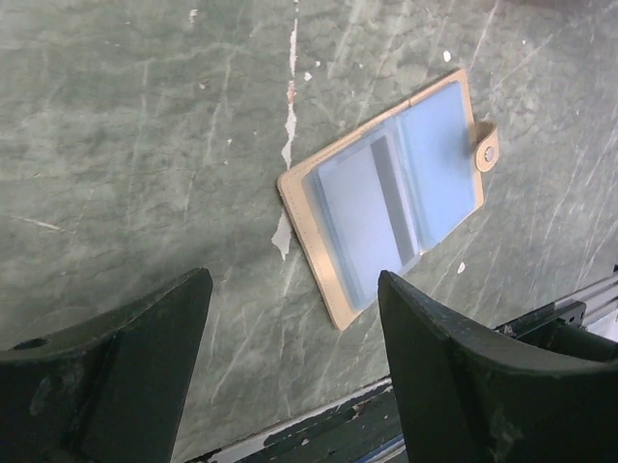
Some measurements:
> Length of the straight line joining the spot at [439, 202] and the spot at [337, 301]? Report lengths in centimeters. Leave out the unit.
10.2
> Length of the straight line joining the spot at [502, 109] and the spot at [377, 338]? Report lengths in centimeters. Leave out the unit.
20.1
> Length of the straight line joining the spot at [68, 325] and the spot at [48, 105]? Report lengths in centimeters. Leave out the unit.
8.2
> Is the spot at [337, 301] nearer to the camera than the spot at [68, 325], or the other way round?
spot at [68, 325]
> Say whether the spot at [532, 224] sits closer to the lens than the spot at [377, 338] does. Answer yes or no.
No
> Depth estimate for the spot at [48, 105], please. Report lengths in centimeters. Leave out the unit.
12.7
